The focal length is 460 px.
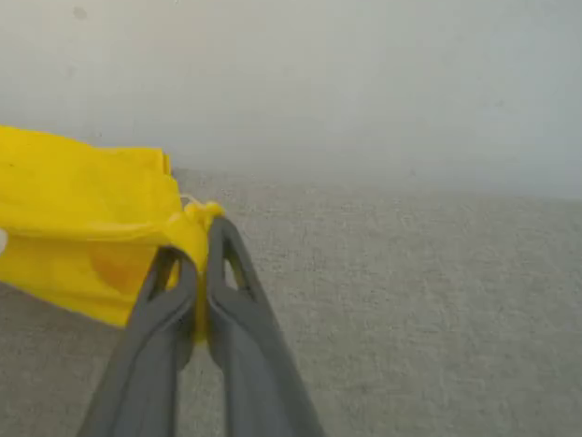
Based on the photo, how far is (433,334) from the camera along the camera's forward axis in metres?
0.198

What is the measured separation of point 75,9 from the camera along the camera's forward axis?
0.974 ft

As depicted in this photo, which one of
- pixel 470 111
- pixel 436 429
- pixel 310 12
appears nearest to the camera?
pixel 436 429

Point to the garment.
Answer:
[1, 211]

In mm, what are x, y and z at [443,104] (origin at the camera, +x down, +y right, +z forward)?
(-86, 112, 362)

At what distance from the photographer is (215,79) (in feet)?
1.115

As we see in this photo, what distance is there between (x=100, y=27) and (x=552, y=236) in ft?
1.017

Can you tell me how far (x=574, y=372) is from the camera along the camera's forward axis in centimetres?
19.6

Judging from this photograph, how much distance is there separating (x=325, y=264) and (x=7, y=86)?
30.4cm

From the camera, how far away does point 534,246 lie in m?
0.250

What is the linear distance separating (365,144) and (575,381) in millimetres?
231

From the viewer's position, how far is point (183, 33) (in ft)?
1.029

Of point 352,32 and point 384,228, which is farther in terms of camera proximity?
point 352,32

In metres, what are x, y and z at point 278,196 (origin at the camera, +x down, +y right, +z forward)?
(-0.012, -0.007, 0.252)

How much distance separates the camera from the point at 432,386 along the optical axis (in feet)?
0.594

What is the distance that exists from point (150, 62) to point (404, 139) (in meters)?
0.209

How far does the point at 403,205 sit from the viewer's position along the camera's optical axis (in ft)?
0.857

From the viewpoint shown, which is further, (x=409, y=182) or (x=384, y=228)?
(x=409, y=182)
